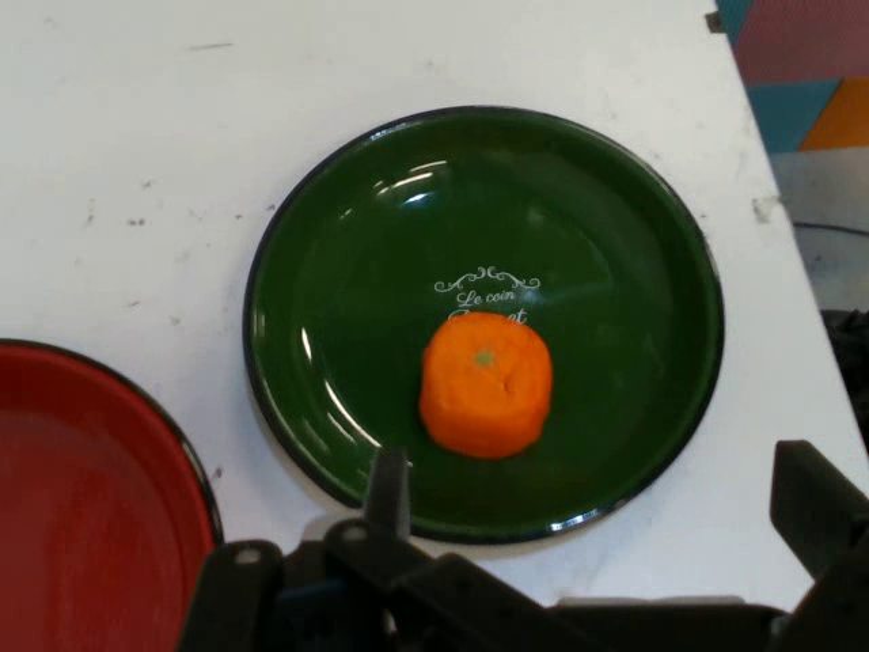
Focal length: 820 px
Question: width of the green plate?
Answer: about 8.8 inches

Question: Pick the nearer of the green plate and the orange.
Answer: the orange

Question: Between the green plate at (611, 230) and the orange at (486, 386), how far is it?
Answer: about 5.0 inches

